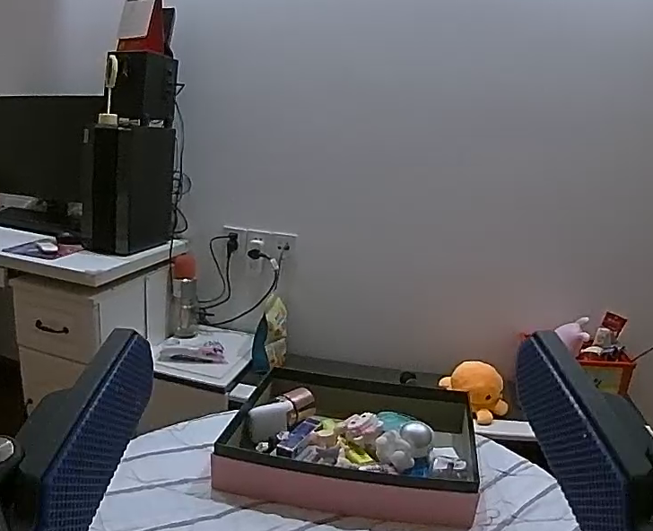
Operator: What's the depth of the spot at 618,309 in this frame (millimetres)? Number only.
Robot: 1576
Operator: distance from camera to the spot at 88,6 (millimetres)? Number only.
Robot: 1747
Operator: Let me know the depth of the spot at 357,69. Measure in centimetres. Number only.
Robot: 160
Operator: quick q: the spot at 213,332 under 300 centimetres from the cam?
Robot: yep
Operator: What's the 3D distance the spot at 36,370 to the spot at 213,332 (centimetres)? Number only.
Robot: 59
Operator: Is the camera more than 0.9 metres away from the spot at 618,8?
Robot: yep
